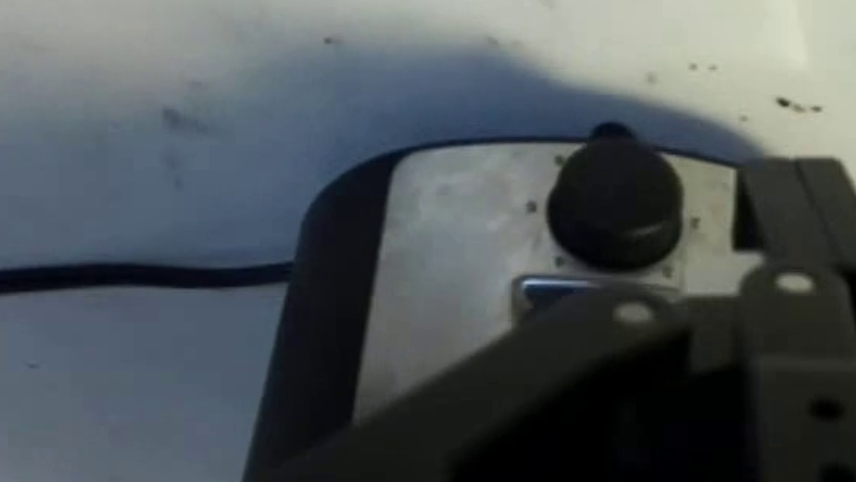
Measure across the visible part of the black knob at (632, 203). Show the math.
Actual size ≈ 2.8 cm
Edge pixels: (546, 203), (682, 203)
Size in the image = 682 - 546 = 136 px
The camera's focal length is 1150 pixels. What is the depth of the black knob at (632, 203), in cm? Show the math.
Depth = focal length · actual size / size in the image = 1150 · 2.8 / 136 = 23.7 cm
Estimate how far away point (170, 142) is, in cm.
29.7
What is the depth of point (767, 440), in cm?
9.3
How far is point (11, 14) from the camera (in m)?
0.266
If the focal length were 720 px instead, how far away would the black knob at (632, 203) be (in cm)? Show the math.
Depth = focal length · actual size / size in the image = 720 · 2.8 / 136 = 14.8 cm
